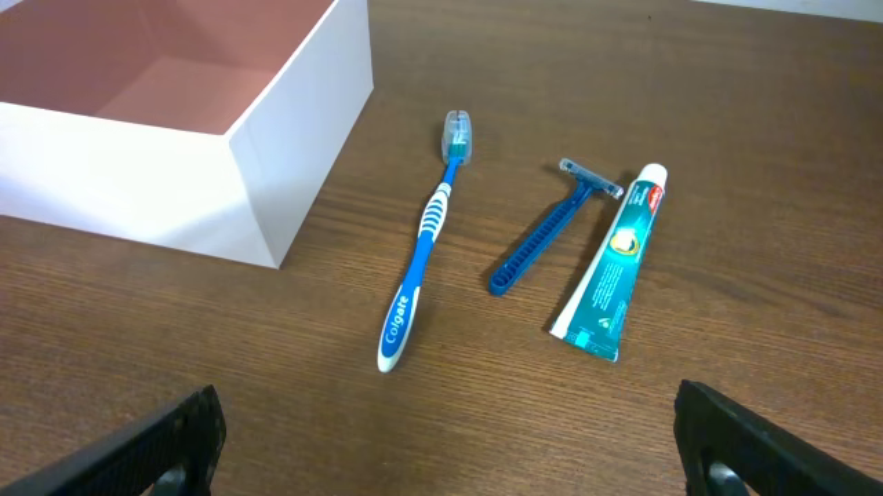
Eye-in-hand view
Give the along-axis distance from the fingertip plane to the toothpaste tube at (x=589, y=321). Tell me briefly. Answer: 12.3 cm.
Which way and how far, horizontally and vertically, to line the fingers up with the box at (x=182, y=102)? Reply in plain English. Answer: 20.2 cm to the left and 2.9 cm up in the gripper's own frame.
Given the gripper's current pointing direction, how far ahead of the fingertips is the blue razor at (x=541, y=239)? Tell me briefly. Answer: Around 17.5 cm forward.
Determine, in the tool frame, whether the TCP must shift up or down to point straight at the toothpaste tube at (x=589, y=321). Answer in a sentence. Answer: For pointing at the toothpaste tube at (x=589, y=321), the required vertical shift in gripper coordinates is down.
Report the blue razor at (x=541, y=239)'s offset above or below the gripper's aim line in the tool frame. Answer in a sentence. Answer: The TCP, moving up or down in the gripper's frame to center on the blue razor at (x=541, y=239), needs to go 3.7 cm down.
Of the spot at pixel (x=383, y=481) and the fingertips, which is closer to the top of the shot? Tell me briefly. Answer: The fingertips are closer to the top edge than the spot at pixel (x=383, y=481).
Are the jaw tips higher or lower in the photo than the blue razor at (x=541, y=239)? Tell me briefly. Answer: In the photo, the jaw tips appear lower than the blue razor at (x=541, y=239).
